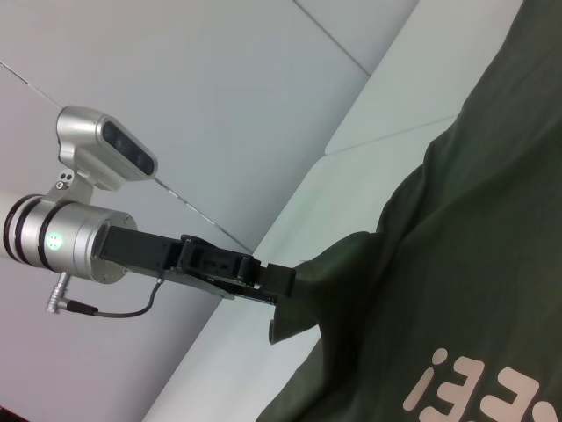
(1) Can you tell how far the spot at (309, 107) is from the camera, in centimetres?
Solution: Roughly 100.9 centimetres from the viewpoint.
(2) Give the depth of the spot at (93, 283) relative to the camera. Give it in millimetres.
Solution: Somewhere near 874 millimetres.
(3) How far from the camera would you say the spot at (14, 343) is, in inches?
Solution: It's about 32.7 inches away.
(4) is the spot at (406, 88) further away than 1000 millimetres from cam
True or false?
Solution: false
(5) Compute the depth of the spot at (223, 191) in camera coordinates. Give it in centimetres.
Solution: I'd estimate 95.8 centimetres.
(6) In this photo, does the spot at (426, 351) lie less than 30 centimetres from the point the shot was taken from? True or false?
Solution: false
